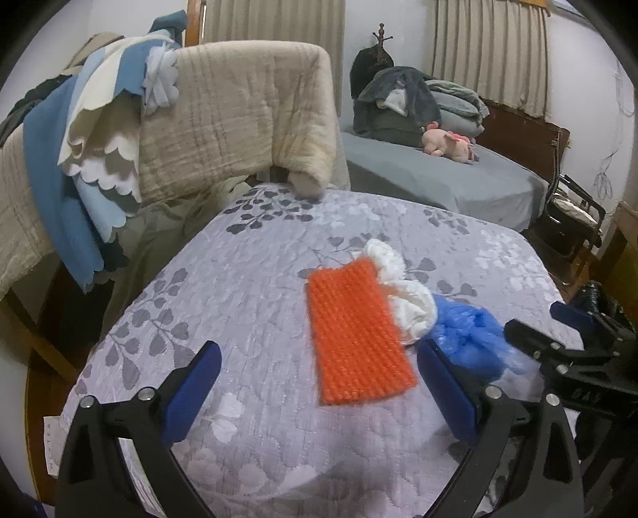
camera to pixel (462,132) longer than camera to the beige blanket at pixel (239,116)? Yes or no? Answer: Yes.
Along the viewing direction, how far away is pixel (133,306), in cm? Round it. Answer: 21 centimeters.
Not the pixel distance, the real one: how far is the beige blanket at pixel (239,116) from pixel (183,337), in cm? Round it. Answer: 36 centimeters.
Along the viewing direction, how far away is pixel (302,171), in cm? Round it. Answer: 38 centimeters.
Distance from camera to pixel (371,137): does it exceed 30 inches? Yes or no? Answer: Yes.
